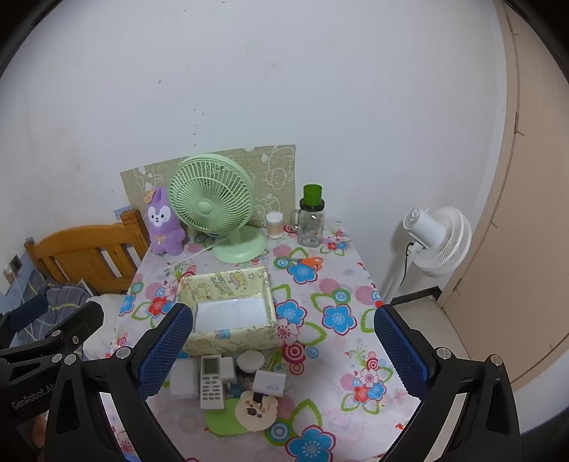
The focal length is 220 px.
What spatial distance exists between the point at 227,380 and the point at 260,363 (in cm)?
7.3

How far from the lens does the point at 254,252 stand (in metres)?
0.65

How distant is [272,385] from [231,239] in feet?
1.45

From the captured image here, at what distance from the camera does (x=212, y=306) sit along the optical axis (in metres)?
0.49

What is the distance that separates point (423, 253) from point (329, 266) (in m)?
0.42

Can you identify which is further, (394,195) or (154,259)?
(394,195)

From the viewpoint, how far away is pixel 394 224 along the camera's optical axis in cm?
85.4

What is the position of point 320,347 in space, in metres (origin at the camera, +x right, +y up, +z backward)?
(0.079, -0.216, -0.415)

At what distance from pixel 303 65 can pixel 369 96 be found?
227 mm

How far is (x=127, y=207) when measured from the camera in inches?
25.49

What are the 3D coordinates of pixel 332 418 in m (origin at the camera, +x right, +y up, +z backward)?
(0.089, -0.313, -0.292)

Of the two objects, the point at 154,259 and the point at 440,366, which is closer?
the point at 440,366

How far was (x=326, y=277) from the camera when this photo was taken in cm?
57.5

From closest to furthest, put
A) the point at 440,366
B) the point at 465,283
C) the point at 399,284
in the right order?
1. the point at 440,366
2. the point at 399,284
3. the point at 465,283

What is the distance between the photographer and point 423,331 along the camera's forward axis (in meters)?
1.12

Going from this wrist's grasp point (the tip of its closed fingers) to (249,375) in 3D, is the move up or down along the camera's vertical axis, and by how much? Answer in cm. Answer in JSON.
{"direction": "down", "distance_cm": 22.0}

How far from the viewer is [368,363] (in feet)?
1.23

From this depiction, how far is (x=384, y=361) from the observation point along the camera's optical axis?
14.60 inches

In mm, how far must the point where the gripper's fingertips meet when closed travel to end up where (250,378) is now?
330

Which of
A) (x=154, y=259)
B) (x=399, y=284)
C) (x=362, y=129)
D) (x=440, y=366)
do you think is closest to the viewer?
(x=440, y=366)

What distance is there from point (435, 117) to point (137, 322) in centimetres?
117.8

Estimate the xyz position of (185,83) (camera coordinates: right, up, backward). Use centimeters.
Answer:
(-27.4, 45.0, -45.0)

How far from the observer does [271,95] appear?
1.696ft

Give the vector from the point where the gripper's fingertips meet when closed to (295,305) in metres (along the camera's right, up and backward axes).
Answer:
(0.030, -0.112, -0.377)

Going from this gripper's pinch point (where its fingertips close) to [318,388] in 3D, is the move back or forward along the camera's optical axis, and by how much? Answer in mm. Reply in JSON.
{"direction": "forward", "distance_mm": 214}

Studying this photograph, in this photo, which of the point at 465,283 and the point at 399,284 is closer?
the point at 399,284

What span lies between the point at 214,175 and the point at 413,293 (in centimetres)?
142.0
